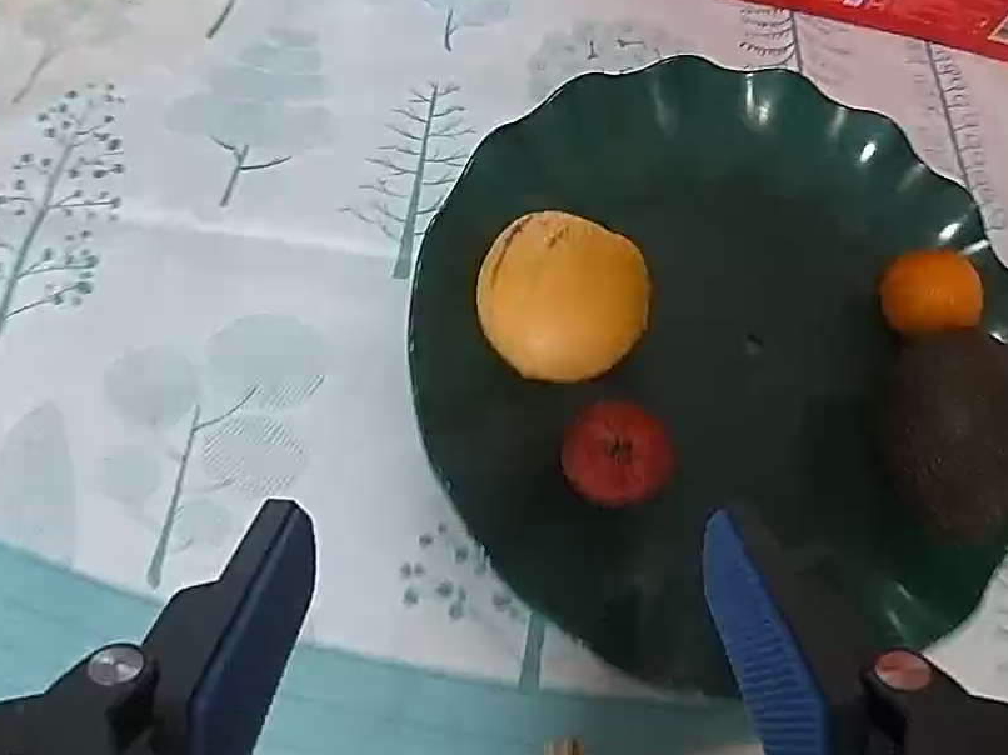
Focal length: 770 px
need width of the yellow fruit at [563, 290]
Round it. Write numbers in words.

two inches

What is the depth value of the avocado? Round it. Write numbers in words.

eight inches

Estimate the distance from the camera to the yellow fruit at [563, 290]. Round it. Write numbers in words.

nine inches

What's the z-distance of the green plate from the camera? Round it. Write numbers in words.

twelve inches

